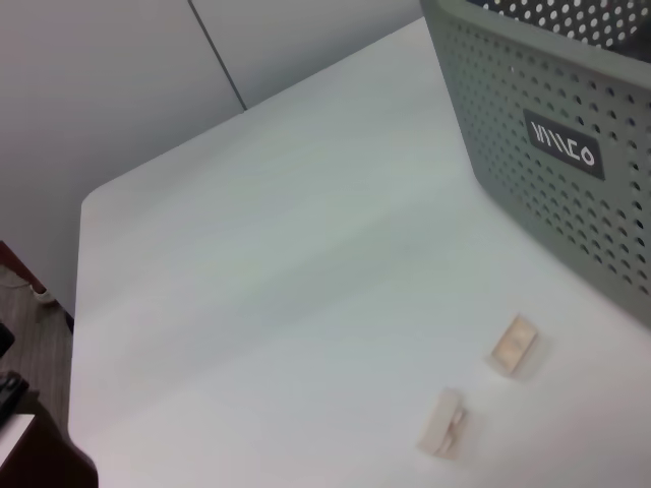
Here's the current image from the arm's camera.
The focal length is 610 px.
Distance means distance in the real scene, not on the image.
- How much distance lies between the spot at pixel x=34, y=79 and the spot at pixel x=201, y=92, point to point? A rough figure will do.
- 19 cm
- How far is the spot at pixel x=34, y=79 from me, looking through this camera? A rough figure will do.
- 73 cm
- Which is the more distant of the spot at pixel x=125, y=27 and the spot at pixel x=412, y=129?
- the spot at pixel x=125, y=27
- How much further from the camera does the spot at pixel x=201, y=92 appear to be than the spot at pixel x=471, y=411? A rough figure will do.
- 45 cm
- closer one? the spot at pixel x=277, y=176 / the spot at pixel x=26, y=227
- the spot at pixel x=277, y=176
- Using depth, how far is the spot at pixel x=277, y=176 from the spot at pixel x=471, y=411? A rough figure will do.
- 33 cm
